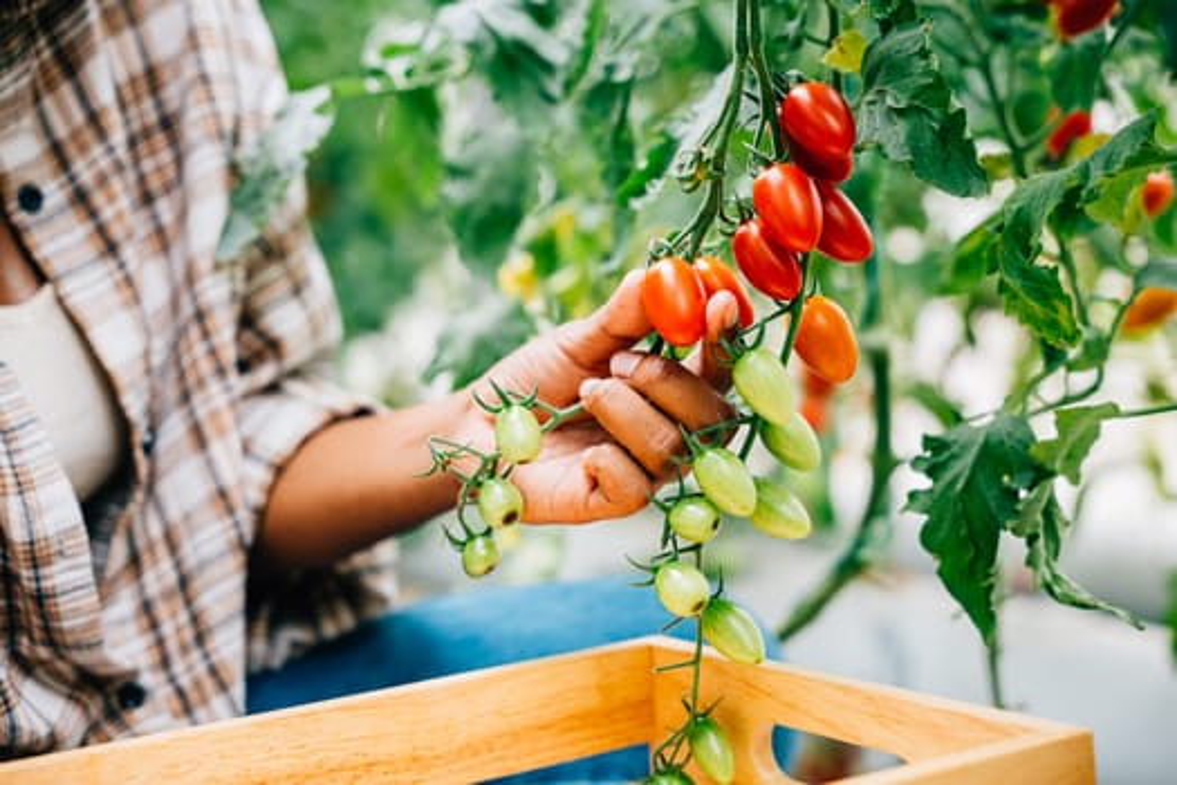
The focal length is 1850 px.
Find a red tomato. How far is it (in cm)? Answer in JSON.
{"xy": [819, 122], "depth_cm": 77.6}
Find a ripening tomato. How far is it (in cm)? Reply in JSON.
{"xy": [826, 339], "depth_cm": 80.7}
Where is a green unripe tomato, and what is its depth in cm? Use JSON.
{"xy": [763, 384], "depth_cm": 77.3}
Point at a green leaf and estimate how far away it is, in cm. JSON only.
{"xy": [974, 505], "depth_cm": 85.7}
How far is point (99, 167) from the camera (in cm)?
110.0
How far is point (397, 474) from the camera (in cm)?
104.7
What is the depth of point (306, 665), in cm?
116.1
